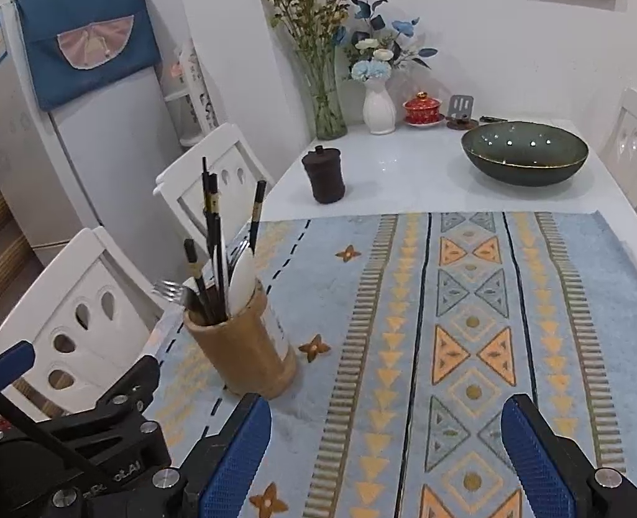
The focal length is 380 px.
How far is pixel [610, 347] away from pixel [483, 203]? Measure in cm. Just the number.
38
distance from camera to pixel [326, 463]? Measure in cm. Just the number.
34
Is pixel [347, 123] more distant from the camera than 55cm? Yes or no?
Yes
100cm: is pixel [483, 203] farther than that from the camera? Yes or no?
No
